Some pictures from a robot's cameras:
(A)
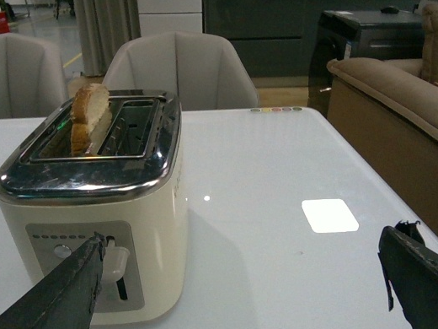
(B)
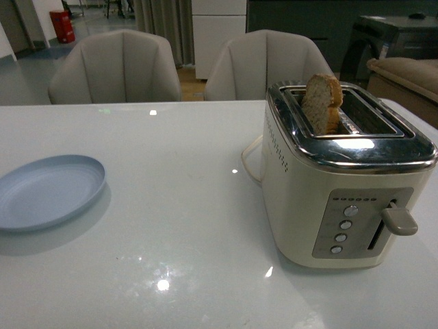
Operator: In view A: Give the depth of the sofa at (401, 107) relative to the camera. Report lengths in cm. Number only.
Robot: 122.3
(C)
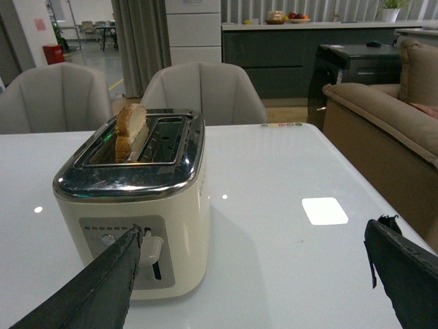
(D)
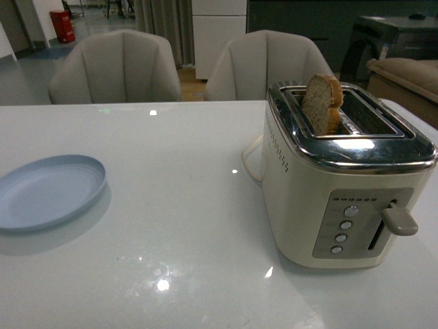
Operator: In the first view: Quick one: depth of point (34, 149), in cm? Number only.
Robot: 30.0
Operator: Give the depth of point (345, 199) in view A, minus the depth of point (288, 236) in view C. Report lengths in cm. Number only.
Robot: 10.1
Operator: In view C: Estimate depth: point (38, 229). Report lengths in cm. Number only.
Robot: 48.5
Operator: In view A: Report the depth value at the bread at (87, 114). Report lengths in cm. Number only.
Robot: 32.1
